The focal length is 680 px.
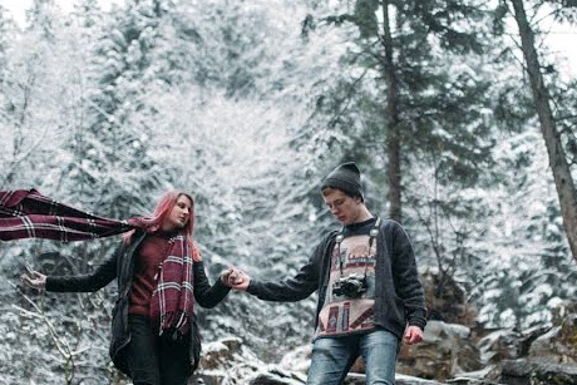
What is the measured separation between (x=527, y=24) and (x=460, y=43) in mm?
3110

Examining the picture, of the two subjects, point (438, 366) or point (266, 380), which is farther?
point (438, 366)

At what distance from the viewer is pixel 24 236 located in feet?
16.9

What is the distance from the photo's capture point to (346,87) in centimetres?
1866

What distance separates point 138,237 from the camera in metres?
4.97

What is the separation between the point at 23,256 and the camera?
70.8 ft

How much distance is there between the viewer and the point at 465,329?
13.6 m

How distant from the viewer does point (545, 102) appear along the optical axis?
1341cm

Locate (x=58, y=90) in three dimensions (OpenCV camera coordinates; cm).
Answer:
(-672, -296, 2210)

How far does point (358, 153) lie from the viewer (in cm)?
1881

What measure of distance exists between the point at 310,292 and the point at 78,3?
33.6m

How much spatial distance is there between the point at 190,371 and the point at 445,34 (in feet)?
45.8

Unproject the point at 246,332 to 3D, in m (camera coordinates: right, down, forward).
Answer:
(-1.16, 3.96, 19.45)

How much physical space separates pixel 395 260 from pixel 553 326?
25.6 feet

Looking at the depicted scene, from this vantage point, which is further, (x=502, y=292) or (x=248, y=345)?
(x=502, y=292)

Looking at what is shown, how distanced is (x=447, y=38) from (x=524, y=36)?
129 inches

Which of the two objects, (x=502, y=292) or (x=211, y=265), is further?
(x=502, y=292)

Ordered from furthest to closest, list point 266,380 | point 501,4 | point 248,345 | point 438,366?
point 248,345 → point 501,4 → point 438,366 → point 266,380

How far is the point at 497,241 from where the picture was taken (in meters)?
25.8

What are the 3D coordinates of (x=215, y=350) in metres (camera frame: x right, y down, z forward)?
(-1.16, 2.54, 11.13)

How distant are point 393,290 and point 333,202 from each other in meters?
0.70

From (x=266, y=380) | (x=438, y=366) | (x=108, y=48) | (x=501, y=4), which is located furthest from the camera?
(x=108, y=48)

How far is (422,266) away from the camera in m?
21.2
